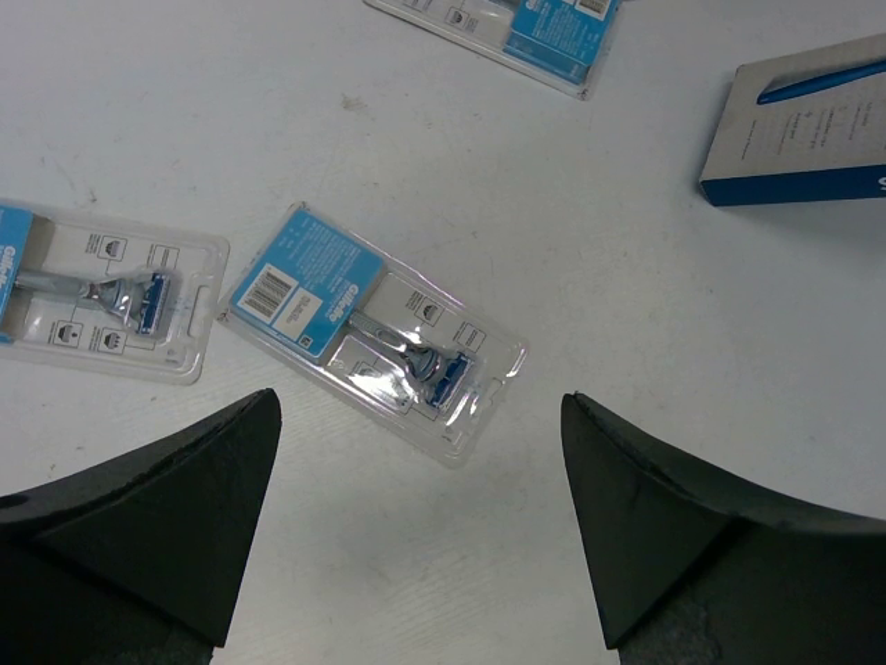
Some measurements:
(1) How wide is the blue printed card seen at <302, 290> from the gripper's point of view in m? Round it.
Solution: around 0.07m
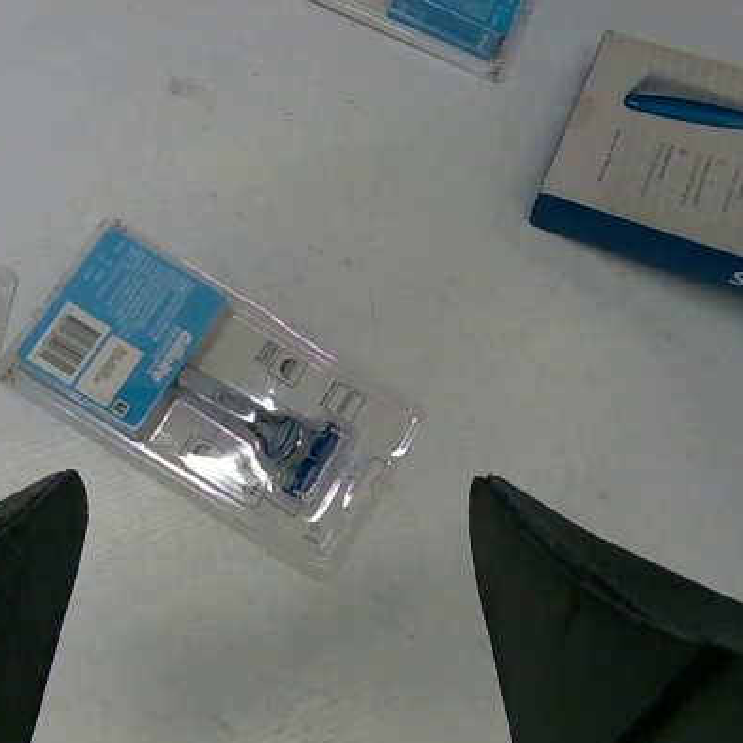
(2) How wide is the blister pack seen at <150, 356> from the gripper's point of view in m? Round it.
Solution: around 0.10m
